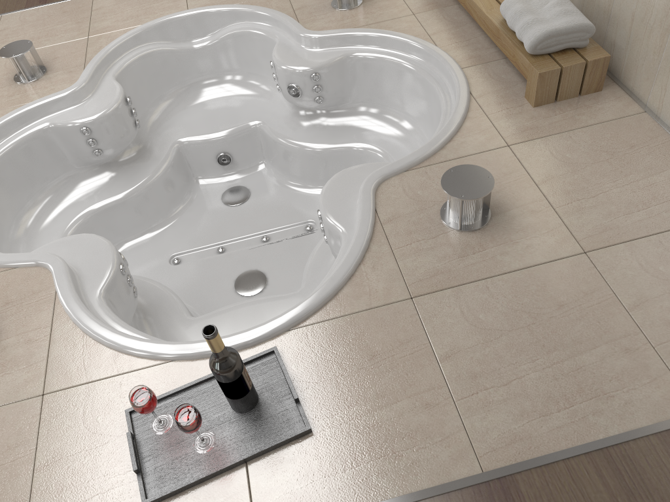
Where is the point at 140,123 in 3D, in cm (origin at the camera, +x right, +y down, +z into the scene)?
(-96, -63, 287)

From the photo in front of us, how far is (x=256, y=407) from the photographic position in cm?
140

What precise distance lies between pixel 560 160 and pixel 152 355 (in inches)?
53.9

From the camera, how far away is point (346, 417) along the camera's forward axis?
1365 millimetres

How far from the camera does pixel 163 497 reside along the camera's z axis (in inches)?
50.3

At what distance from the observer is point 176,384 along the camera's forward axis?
4.85 ft

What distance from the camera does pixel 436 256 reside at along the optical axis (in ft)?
5.43

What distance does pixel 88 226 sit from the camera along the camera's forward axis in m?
2.60

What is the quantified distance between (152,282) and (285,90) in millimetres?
1058

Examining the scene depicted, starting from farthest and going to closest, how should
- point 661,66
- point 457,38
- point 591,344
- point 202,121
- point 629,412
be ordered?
point 202,121 > point 457,38 > point 661,66 > point 591,344 > point 629,412

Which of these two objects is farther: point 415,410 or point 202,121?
point 202,121

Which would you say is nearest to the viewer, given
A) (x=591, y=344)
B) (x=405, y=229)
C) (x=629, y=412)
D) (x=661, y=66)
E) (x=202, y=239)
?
(x=629, y=412)

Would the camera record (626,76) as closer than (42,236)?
Yes

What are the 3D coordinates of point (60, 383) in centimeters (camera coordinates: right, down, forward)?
(-72, 35, 152)

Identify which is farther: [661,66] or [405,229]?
[661,66]

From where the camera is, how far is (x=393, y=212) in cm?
179

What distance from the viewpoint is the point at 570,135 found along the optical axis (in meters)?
1.93

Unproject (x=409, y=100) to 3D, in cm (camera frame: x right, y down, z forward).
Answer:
(33, -66, 255)

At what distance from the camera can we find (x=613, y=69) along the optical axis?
211cm

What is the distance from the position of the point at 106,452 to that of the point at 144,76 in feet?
6.64

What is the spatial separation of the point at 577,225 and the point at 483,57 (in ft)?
3.12

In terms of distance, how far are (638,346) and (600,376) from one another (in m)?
0.13

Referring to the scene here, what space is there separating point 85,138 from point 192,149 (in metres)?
0.53
